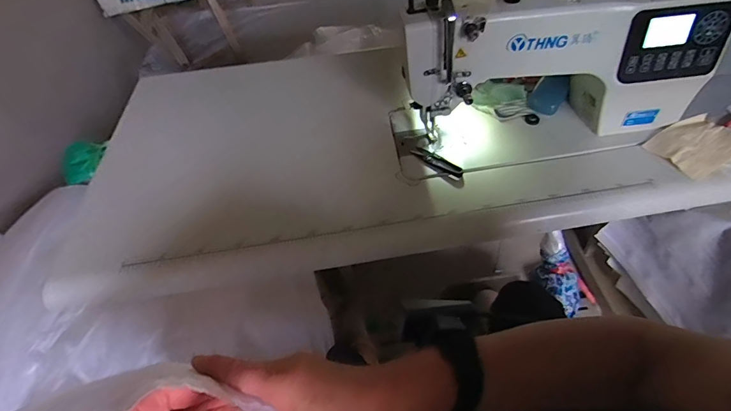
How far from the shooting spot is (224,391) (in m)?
0.307

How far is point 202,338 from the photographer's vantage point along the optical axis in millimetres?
900

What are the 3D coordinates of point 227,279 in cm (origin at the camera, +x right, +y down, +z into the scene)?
(-18.9, 10.2, 59.8)

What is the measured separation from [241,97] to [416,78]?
0.354 m

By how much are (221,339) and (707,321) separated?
1.036m

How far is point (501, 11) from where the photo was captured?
0.510m

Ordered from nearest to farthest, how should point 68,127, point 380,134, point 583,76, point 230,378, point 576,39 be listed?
point 230,378
point 576,39
point 583,76
point 380,134
point 68,127

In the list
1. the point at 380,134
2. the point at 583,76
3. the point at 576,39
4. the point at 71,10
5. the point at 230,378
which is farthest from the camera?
the point at 71,10

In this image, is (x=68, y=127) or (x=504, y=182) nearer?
(x=504, y=182)

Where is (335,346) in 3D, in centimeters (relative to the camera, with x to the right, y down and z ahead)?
(-6.5, 33.0, 99.6)

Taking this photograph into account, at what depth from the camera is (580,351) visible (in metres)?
0.325

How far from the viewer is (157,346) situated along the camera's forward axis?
2.839ft

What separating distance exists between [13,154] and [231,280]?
1.250m

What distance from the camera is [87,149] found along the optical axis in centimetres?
115.9

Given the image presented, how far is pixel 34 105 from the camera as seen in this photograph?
154.2 centimetres

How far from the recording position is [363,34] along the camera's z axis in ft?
6.962

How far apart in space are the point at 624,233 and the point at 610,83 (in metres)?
0.549

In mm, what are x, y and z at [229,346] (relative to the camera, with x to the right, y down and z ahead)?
(-283, 295, 916)

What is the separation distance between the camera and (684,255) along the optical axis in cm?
84.2

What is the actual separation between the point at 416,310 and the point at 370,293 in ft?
2.983

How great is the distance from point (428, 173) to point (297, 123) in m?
0.256

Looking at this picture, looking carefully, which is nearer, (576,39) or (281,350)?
(576,39)

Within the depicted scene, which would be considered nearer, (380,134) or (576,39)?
(576,39)
